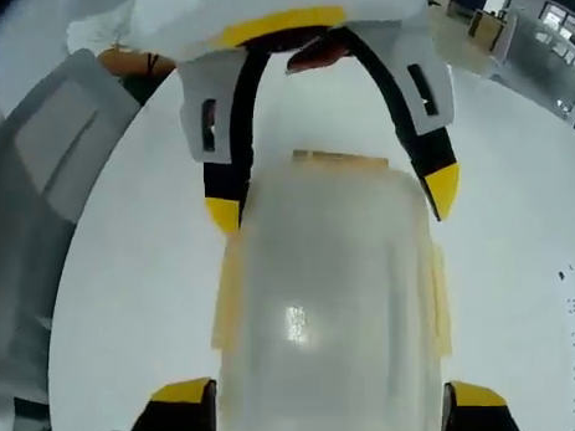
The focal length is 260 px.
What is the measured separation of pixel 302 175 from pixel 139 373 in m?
0.207

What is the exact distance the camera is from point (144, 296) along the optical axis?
0.195 meters

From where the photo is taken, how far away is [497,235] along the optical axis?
21.0 cm

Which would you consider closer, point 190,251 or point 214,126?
point 214,126

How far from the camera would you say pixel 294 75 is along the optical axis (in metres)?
0.365

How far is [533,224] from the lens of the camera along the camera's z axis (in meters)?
0.217

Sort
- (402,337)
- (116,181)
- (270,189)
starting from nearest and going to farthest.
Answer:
(402,337), (270,189), (116,181)

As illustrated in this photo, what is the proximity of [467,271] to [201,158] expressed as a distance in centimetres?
23.0

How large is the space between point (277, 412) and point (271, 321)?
5.9 centimetres

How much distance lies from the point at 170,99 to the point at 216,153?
1.012ft

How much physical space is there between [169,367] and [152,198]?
0.166 metres

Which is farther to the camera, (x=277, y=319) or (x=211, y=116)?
(x=277, y=319)

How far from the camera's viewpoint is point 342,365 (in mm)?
135

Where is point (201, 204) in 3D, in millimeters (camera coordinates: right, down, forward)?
(-82, -12, 240)

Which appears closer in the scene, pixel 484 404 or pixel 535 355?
pixel 484 404

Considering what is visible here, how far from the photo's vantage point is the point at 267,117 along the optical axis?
0.305m

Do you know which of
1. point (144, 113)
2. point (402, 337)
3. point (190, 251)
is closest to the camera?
point (402, 337)

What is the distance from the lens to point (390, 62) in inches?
3.56

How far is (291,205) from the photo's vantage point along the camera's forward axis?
0.625ft

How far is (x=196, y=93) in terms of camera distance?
10.8 cm

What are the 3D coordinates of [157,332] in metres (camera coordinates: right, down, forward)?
(-0.110, 0.089, 0.179)

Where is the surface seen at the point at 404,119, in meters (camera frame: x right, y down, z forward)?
(0.055, -0.049, 0.113)

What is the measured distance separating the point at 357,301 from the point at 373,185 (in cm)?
8.9
